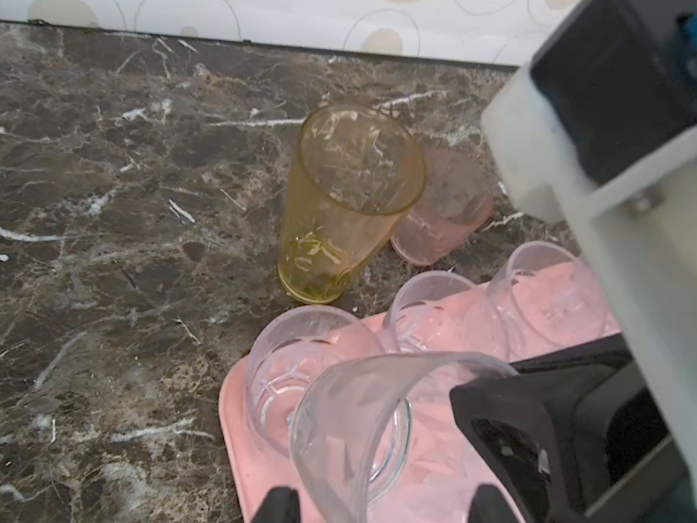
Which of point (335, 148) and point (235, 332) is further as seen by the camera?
point (235, 332)

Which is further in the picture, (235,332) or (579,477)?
(235,332)

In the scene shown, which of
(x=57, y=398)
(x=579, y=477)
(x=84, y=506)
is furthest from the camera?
(x=57, y=398)

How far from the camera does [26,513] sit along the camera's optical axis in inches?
11.74

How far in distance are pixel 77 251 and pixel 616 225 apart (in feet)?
1.215

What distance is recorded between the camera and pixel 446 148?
0.533 m

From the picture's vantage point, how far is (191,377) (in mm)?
355

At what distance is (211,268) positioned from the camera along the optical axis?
1.299 feet

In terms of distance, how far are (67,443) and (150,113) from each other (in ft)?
0.845

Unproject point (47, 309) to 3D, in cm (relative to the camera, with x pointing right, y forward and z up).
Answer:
(-19.9, 35.0, -2.8)

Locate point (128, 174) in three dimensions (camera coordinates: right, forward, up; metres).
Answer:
(-0.175, 0.413, 0.067)

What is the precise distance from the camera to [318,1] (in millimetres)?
539

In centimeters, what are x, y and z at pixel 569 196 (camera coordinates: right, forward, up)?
(4.5, 9.9, 1.2)

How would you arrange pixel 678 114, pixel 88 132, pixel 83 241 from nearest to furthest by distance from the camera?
1. pixel 678 114
2. pixel 83 241
3. pixel 88 132

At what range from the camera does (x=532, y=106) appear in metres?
0.101

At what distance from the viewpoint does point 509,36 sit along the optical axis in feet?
2.122

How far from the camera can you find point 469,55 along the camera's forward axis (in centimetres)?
65.7

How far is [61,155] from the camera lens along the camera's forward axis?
0.403 metres

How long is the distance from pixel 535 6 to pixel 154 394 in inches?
23.57

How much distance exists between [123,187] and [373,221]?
0.744 feet

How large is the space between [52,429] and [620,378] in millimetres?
322

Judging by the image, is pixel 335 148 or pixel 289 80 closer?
pixel 335 148

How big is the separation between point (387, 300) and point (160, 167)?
0.216 meters
